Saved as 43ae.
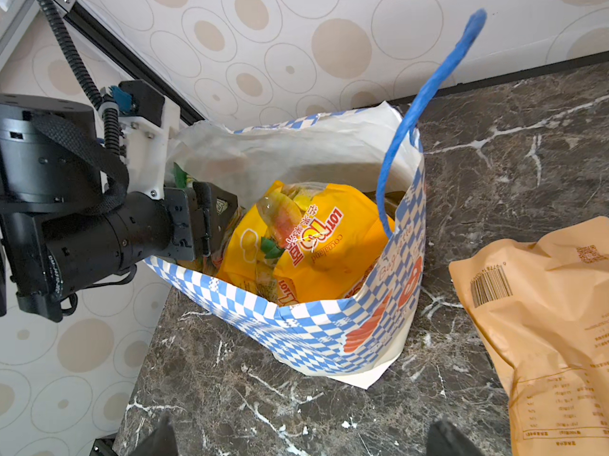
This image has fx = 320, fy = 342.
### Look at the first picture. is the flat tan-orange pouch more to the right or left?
right

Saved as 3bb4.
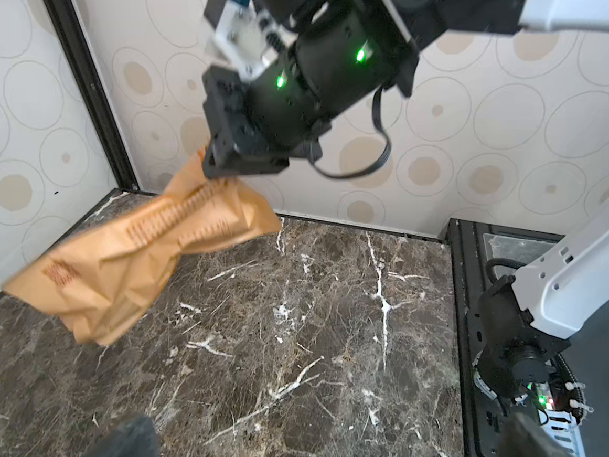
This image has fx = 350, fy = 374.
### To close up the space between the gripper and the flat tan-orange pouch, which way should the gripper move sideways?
left

